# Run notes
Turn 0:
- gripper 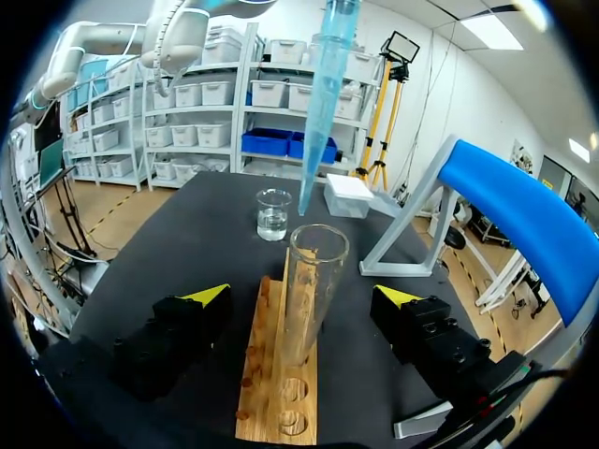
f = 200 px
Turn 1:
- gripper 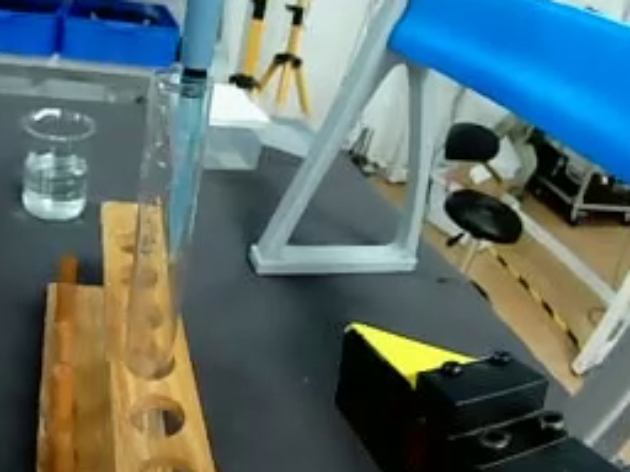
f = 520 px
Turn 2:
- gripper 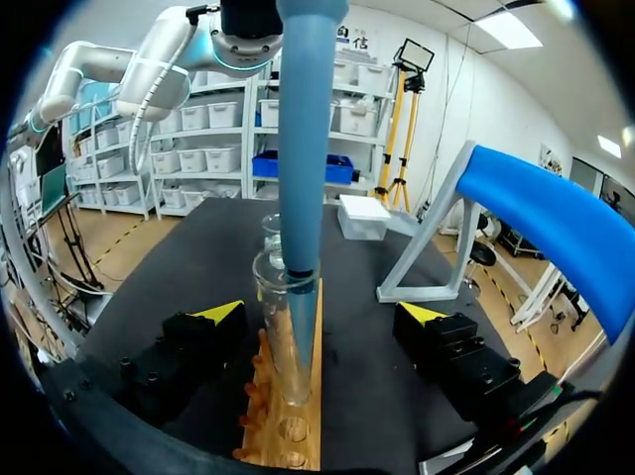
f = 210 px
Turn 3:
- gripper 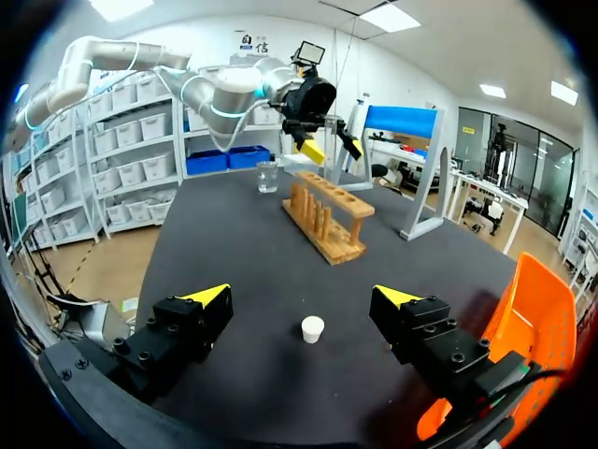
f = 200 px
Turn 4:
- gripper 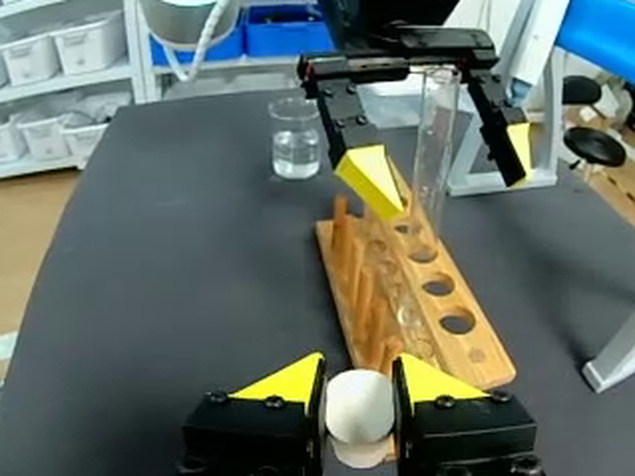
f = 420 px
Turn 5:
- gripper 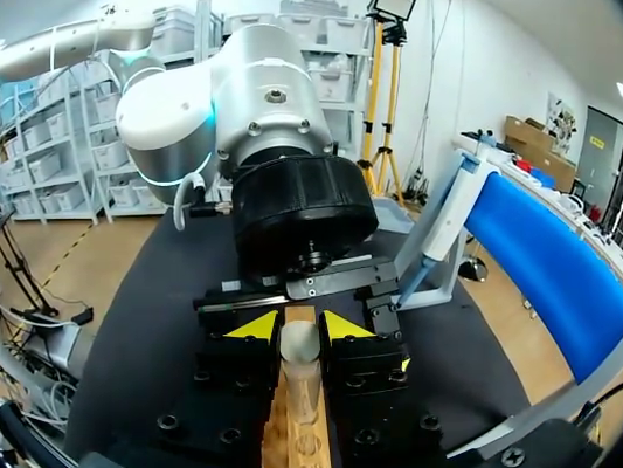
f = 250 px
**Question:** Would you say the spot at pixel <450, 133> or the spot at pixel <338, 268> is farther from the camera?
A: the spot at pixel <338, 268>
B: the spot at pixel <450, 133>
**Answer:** B

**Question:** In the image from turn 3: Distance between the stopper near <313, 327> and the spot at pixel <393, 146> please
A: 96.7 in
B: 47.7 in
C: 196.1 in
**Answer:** A

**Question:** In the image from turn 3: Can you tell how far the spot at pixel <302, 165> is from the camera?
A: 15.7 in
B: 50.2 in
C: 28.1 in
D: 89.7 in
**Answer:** C

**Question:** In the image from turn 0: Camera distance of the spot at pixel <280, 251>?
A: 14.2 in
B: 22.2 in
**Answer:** A

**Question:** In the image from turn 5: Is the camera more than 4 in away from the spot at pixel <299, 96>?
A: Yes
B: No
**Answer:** A

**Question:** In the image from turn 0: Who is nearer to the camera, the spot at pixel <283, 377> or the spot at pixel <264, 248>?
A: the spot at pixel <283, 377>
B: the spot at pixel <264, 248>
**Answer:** A

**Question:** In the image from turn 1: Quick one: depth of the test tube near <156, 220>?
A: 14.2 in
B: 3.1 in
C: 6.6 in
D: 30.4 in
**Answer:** C

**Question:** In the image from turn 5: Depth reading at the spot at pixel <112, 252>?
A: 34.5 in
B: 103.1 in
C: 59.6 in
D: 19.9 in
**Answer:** C

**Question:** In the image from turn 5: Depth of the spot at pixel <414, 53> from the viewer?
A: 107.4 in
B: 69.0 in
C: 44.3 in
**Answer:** B

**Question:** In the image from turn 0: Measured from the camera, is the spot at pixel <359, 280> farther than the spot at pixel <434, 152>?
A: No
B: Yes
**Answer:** A

